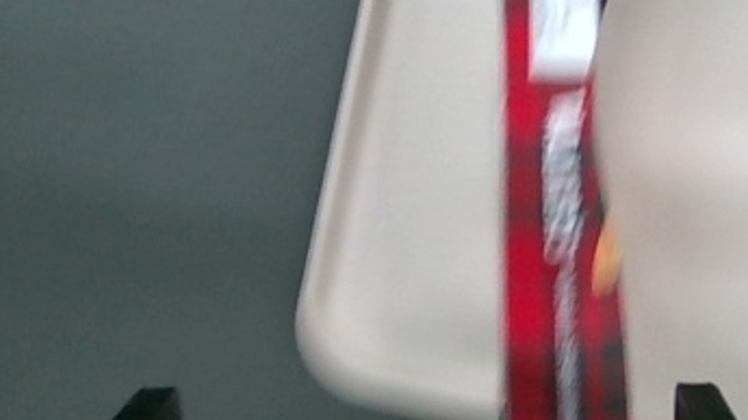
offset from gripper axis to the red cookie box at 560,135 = Right 1.5 inches, then up 1.1 inches
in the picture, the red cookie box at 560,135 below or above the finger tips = Above
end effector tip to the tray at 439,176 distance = 7.3 inches
